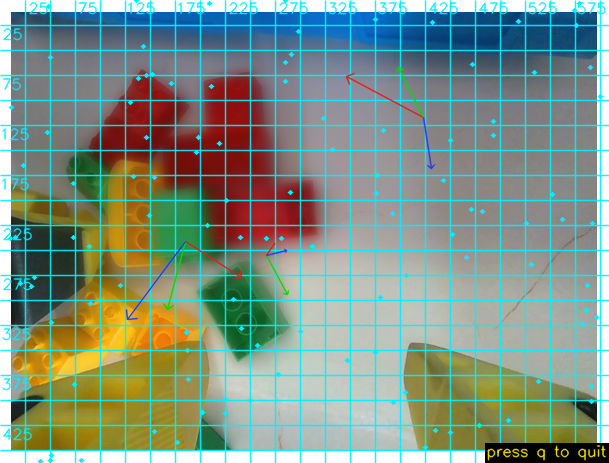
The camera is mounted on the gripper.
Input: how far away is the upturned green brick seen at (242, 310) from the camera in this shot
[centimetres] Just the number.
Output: 21.4
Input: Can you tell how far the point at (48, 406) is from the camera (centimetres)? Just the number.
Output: 6.1
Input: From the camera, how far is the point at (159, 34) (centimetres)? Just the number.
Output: 25.0
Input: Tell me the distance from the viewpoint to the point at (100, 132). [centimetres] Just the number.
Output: 23.3
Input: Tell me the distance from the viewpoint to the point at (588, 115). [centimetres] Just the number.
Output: 19.0
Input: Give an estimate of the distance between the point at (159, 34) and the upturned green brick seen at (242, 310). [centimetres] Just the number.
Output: 19.9
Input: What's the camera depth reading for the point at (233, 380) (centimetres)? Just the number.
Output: 22.6
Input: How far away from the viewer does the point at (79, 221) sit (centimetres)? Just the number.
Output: 21.7
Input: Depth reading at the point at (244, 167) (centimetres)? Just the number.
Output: 20.9
